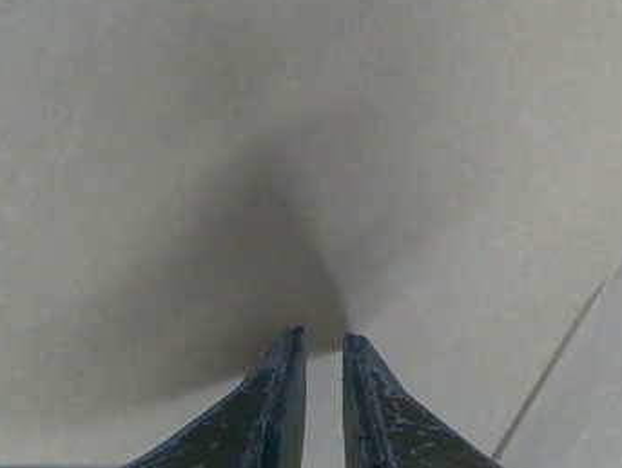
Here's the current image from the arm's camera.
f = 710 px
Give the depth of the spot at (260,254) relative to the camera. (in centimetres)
14.0 centimetres

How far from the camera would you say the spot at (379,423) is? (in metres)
0.097 metres

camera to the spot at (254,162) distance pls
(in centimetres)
13.2 centimetres

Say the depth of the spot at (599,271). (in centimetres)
18.0 centimetres

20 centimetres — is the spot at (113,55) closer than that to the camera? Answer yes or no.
yes

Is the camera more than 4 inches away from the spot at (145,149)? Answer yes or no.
yes

